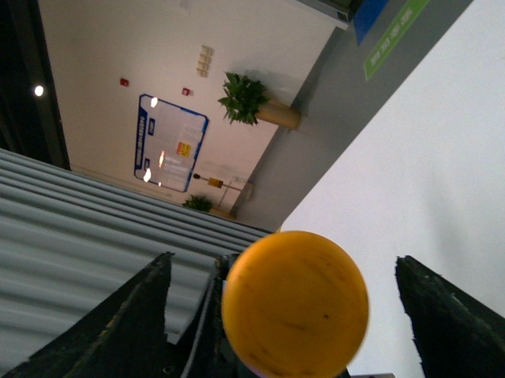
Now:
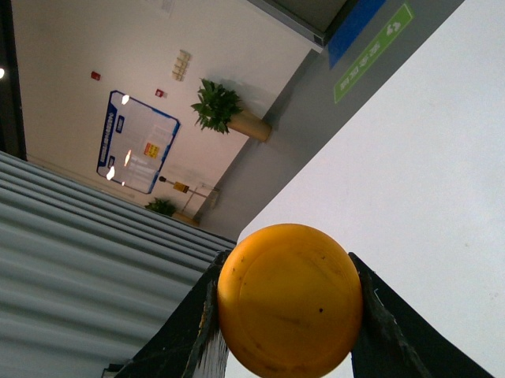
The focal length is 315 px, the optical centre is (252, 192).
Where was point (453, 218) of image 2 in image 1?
out of view
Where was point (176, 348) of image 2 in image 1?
on the gripper
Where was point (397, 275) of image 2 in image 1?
[476, 264]
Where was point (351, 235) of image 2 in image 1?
[412, 220]
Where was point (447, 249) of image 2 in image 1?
out of view
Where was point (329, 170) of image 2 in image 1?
[375, 151]
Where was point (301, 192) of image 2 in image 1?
[345, 177]
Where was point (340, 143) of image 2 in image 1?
[386, 120]
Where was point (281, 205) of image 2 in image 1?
[323, 193]
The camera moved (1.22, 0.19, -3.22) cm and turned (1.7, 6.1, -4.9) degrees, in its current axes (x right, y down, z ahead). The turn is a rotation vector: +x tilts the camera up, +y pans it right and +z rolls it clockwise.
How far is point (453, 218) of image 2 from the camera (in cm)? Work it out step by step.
Same point in image 1: out of view, so can't triangulate
Depth by eye ≈ 30.2 cm
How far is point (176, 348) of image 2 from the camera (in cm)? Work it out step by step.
Same point in image 1: it moves with the camera, so can't triangulate
Depth by eye ≈ 6.1 cm
